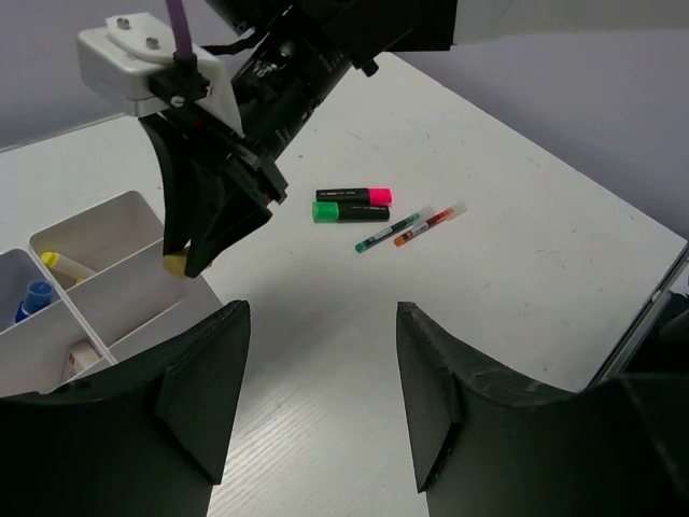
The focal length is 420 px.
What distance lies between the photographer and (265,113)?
0.268m

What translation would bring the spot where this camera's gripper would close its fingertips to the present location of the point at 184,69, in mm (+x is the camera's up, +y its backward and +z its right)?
(107, -47, -66)

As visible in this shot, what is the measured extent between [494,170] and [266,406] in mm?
522

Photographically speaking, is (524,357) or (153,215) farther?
(524,357)

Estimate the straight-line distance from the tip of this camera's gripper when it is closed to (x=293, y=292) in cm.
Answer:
34.3

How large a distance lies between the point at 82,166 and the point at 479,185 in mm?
573

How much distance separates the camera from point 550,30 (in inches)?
9.57

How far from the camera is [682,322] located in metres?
0.483

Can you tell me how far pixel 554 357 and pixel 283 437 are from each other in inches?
12.75

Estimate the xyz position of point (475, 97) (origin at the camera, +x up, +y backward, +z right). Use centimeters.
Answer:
(33.6, -85.6, 28.3)

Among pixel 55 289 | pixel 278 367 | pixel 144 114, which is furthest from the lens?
pixel 278 367

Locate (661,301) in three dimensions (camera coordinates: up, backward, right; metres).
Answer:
(-0.052, -0.568, 0.442)

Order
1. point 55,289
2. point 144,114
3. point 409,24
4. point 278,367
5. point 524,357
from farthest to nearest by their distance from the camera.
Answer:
point 524,357 → point 278,367 → point 55,289 → point 409,24 → point 144,114

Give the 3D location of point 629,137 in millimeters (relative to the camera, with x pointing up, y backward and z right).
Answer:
(207, -689, 483)

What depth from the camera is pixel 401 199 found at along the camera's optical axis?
614 millimetres

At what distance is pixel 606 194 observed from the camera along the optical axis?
701 millimetres

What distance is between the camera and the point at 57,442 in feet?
0.165

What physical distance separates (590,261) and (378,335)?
0.349 m

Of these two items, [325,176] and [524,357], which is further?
[325,176]

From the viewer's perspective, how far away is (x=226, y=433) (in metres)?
0.121

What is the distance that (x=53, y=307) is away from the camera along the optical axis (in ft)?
1.036

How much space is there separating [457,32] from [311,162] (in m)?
0.404

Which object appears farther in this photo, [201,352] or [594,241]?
[594,241]

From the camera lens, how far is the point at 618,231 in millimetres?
647

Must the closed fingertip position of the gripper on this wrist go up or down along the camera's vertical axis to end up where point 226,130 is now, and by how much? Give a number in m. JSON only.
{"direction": "up", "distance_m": 0.092}

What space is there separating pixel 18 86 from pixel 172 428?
66.6cm

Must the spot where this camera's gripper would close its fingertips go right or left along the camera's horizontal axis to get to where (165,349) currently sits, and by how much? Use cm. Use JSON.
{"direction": "left", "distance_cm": 3.4}
